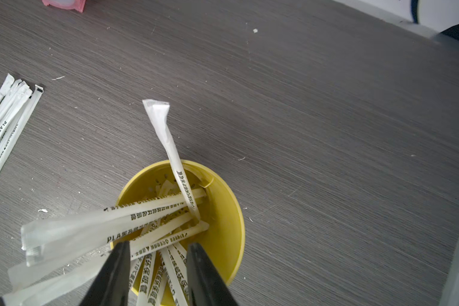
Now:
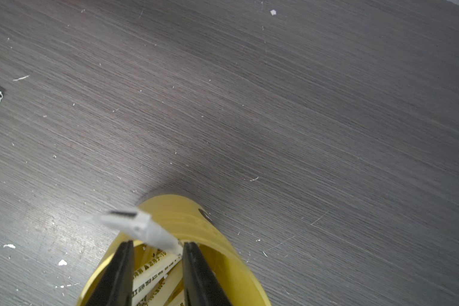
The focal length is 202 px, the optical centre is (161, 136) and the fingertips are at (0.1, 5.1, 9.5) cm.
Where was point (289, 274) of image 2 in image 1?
[271, 237]
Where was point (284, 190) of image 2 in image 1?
[266, 168]
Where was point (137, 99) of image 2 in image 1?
[149, 95]
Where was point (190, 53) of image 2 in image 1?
[191, 60]
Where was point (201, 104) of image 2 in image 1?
[199, 99]
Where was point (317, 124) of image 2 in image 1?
[291, 116]
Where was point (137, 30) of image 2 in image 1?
[150, 43]
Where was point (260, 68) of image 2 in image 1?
[245, 73]
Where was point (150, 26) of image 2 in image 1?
[160, 40]
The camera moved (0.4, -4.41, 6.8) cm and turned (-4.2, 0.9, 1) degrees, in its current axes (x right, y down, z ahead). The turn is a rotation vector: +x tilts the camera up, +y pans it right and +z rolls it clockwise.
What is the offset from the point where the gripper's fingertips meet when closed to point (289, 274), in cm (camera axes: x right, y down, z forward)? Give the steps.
Same point in image 1: (271, 237)
Lens distortion: small
Without the rotation = (271, 237) rotated by (4.2, -0.9, -1) degrees = (265, 217)
Shift in y = 217 - 274 = -57 px
Pixels from centre = 217 - 136 = 81 px
Depth = (focal length * move down - pixels from centre * move ahead) / shift = (202 * (-4.41) - 81 * 6.8) / (-57) = (-890.82 - 550.8) / (-57) = -1441.62 / (-57) = 25.3 cm
Right of the camera ~ 16.1 cm
Down from the camera ~ 16.2 cm
From the fingertips = (right, down, depth) - fingertips = (16.1, 16.2, 25.3) - (0.1, 5.1, 9.5) = (16.0, 11.1, 15.8) cm
Between the fingers? no
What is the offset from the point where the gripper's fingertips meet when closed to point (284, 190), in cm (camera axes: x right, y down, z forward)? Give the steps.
Same point in image 1: (266, 168)
Lens distortion: small
Without the rotation = (266, 168) rotated by (4.2, -0.9, -1) degrees = (262, 151)
Shift in y = 151 - 190 = -39 px
Pixels from centre = 151 - 136 = 15 px
Depth = (focal length * move down - pixels from centre * move ahead) / shift = (202 * (-4.41) - 15 * 6.8) / (-39) = (-890.82 - 102) / (-39) = -992.82 / (-39) = 25.5 cm
Right of the camera ~ 15.6 cm
Down from the camera ~ 6.4 cm
From the fingertips = (right, down, depth) - fingertips = (15.6, 6.4, 25.5) - (0.1, 5.1, 9.5) = (15.5, 1.3, 16.0) cm
Between the fingers? no
